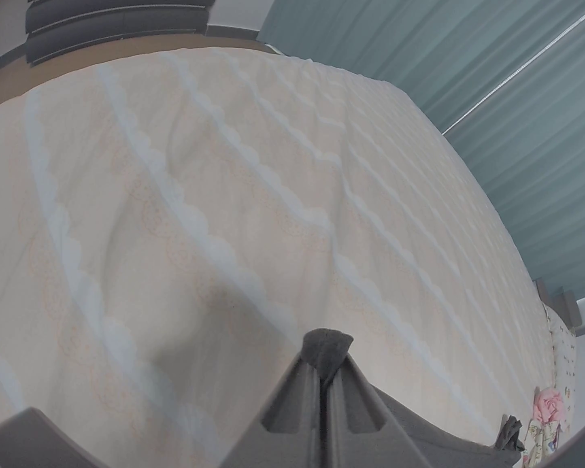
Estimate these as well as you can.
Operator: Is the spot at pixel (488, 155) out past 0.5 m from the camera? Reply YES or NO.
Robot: YES
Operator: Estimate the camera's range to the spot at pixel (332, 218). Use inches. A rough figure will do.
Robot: 7 in
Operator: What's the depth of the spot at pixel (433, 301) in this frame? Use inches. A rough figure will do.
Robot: 8 in
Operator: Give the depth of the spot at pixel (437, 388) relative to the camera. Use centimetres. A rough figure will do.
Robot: 15 cm
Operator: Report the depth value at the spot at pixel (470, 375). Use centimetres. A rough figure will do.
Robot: 17 cm
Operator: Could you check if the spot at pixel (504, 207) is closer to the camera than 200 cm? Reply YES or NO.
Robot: YES
